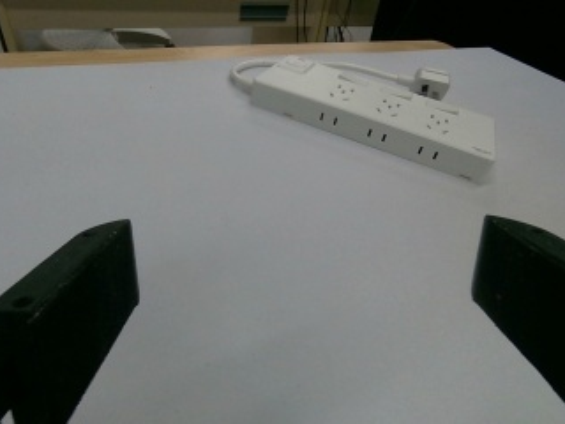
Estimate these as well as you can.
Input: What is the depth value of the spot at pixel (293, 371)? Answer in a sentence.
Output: Its depth is about 6.8 inches.
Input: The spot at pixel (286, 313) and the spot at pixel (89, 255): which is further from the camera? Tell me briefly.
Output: Farther: the spot at pixel (286, 313)
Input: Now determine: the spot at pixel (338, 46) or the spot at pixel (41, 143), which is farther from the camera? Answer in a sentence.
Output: The spot at pixel (338, 46), it's more distant.
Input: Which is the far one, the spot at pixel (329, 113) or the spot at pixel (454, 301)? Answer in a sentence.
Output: The spot at pixel (329, 113) is the more distant one.
